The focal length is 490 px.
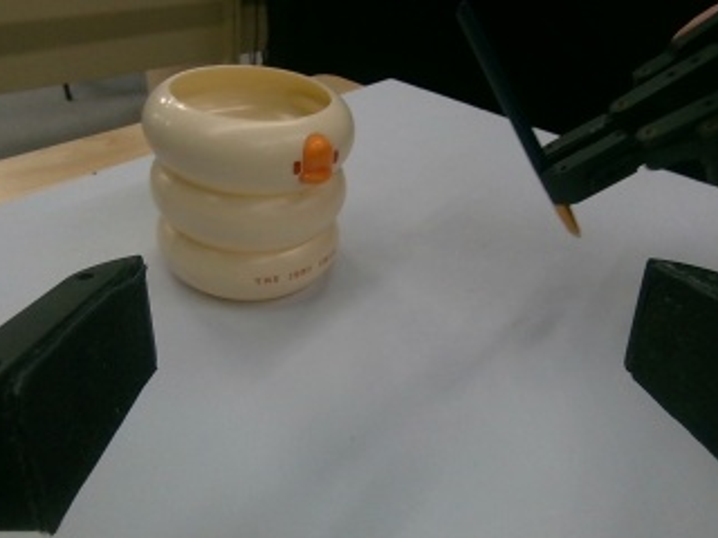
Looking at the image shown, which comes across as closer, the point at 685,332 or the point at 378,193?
the point at 685,332

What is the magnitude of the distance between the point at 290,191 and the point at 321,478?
124 mm

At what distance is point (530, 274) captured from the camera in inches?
12.59

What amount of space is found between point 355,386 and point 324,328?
40 millimetres

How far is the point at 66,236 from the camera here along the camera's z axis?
0.934ft

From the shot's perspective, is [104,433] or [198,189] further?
[198,189]

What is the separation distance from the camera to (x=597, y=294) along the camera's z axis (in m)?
0.312

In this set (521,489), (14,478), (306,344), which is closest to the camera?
(14,478)

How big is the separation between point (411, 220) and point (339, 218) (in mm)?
52

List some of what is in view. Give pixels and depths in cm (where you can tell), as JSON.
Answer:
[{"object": "cup", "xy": [245, 178], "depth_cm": 21.2}, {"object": "pencil", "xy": [514, 101]}]

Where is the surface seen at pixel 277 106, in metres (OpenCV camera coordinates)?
(-0.046, -0.092, 0.273)

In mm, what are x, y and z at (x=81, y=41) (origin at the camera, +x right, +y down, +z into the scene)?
(-805, -662, 1372)

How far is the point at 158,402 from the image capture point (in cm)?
20.6

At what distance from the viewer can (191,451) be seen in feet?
0.626

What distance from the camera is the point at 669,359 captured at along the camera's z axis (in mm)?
88

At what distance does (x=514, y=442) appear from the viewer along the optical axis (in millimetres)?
217

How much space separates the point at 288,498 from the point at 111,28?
5.385ft

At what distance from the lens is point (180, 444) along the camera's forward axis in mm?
192
